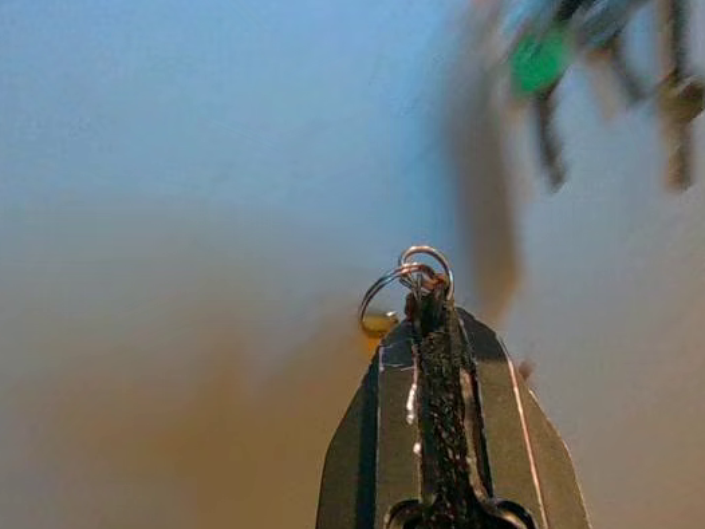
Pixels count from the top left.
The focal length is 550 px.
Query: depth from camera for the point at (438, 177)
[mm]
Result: Around 145 millimetres.
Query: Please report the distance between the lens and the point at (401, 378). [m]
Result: It's roughly 0.084 metres from the lens.
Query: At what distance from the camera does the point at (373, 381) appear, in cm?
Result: It's 8.4 centimetres away.
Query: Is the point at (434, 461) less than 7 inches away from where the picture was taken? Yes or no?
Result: Yes.
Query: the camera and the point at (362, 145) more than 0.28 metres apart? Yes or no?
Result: No.
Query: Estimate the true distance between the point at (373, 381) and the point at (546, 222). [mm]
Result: Looks like 102 millimetres.
